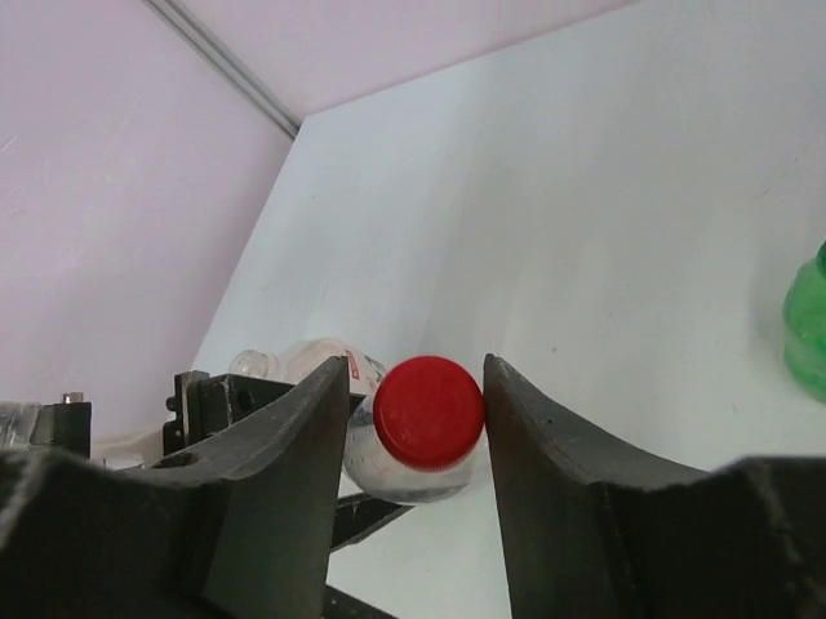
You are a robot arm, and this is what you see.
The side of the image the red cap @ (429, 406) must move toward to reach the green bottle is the right.
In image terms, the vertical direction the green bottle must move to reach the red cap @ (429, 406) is down.
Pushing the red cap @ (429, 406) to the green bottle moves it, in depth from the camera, farther
